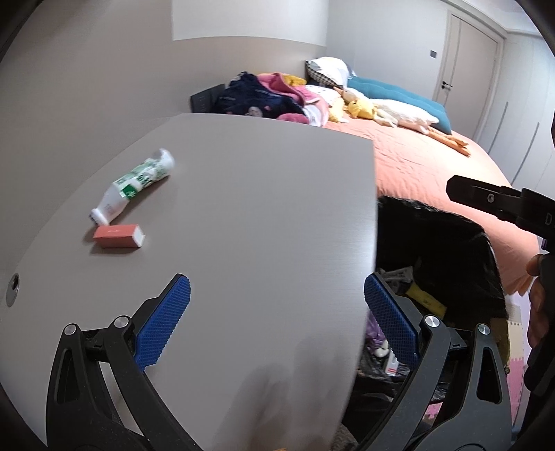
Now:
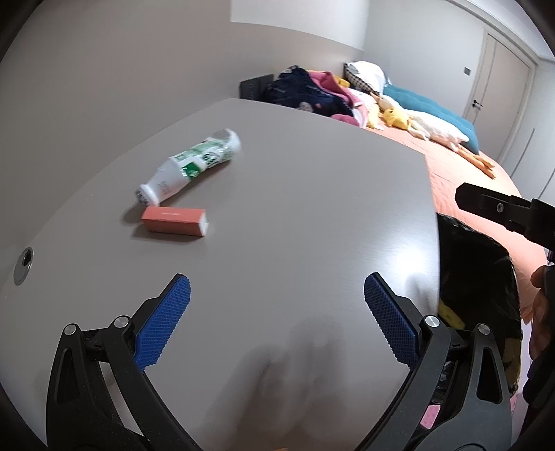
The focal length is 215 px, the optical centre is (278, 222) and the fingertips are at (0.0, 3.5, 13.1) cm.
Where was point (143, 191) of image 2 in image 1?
[94, 214]
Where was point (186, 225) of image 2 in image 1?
[124, 239]
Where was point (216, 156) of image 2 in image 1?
[149, 176]
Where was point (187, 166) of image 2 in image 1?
[125, 188]
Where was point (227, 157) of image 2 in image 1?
[162, 174]
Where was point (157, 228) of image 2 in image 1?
[106, 244]
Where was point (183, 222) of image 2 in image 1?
[122, 236]
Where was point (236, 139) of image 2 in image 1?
[167, 157]
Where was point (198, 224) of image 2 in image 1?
[132, 237]
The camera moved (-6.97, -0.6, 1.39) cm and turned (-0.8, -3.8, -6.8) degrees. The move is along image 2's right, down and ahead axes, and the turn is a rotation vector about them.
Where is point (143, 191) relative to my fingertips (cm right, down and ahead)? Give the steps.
Match in image 1: (94, 214)
Lens distortion: too large to triangulate
Depth ~ 19.2 cm
Right of the camera ~ -14.2 cm
Down from the camera ~ -3.2 cm
From the fingertips = (right, down, depth) - fingertips = (-14.2, -3.2, 19.2) - (0.0, 3.5, 13.1) = (-14.2, -6.7, 6.1) cm
Between the fingers? no
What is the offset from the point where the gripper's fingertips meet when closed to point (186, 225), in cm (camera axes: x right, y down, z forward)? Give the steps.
Match in image 1: (124, 239)
Lens distortion: too large to triangulate
Depth ~ 18.5 cm
Right of the camera ~ -8.5 cm
Down from the camera ~ 0.3 cm
From the fingertips = (right, down, depth) - fingertips = (-8.5, 0.3, 18.5) - (0.0, 3.5, 13.1) = (-8.5, -3.2, 5.4) cm
Between the fingers? no
